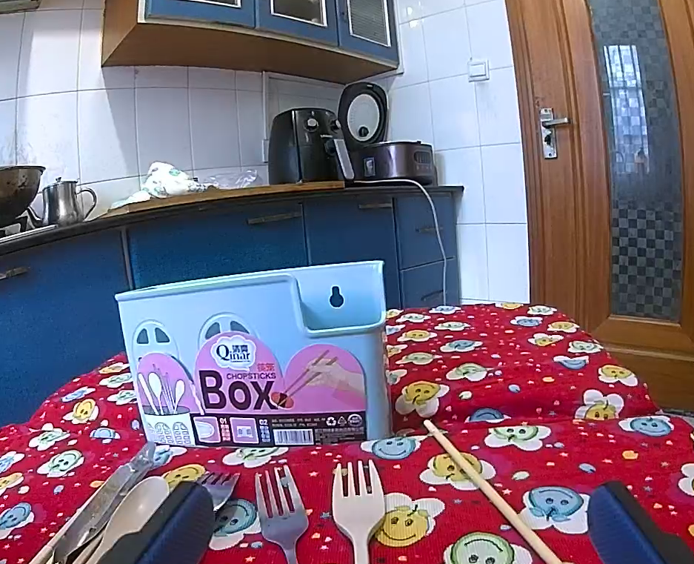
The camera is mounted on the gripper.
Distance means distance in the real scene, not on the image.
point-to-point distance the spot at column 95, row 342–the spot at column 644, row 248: 153 cm
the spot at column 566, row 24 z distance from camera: 126 cm
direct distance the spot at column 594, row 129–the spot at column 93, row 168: 156 cm
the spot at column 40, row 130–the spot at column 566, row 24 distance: 167 cm
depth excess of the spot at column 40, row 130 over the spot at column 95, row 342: 29 cm
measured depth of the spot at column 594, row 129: 129 cm
